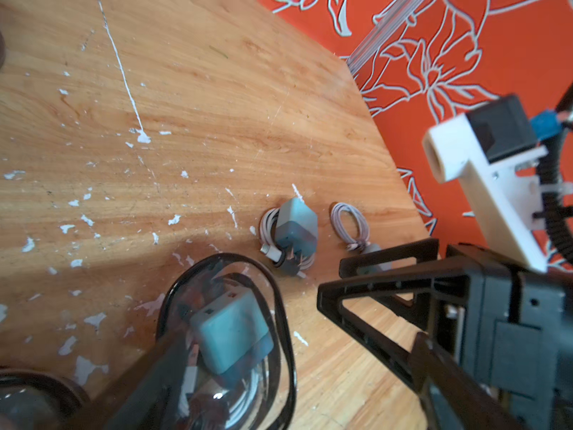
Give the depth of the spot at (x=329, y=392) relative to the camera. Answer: 22 centimetres
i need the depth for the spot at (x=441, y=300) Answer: 13 centimetres
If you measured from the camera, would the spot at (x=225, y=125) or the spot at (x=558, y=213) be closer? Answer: The spot at (x=558, y=213)
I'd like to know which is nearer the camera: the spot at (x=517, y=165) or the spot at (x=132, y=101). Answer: The spot at (x=517, y=165)
